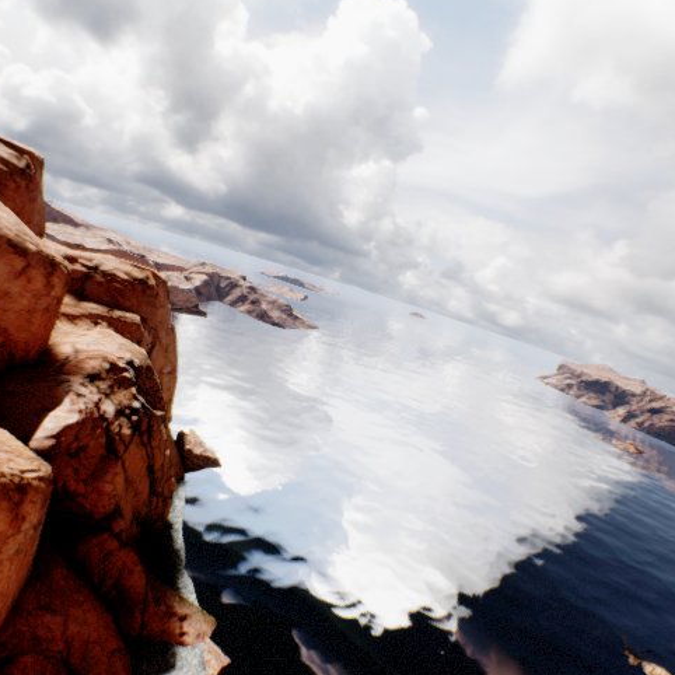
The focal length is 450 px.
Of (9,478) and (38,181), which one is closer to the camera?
(9,478)

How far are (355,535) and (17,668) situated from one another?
111 feet

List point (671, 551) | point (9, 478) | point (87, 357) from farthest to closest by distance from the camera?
point (671, 551) > point (87, 357) > point (9, 478)

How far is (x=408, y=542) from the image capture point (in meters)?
49.8

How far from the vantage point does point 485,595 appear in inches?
1781

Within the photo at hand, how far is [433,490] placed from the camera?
6515 cm

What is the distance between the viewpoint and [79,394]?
89.0 ft

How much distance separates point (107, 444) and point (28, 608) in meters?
9.86

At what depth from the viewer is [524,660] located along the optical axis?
38353 mm

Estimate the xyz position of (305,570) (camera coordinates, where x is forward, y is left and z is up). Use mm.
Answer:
(39600, 3013, -21485)

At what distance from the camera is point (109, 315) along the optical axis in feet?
145

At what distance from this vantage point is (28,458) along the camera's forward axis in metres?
20.5

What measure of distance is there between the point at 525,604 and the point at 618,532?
36186mm

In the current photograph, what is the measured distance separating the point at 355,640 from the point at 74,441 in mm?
25984

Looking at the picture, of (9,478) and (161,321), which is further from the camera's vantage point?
(161,321)

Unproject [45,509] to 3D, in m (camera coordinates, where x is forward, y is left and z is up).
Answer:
(20.86, 14.80, -8.74)

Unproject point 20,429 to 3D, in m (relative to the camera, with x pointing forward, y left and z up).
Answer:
(23.51, 18.01, -5.26)

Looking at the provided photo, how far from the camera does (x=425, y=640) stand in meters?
36.5

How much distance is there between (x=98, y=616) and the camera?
925 inches

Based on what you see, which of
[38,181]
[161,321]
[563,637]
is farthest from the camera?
[161,321]

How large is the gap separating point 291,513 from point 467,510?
27.7 m

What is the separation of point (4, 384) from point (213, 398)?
151 ft

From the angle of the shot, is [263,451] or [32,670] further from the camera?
[263,451]
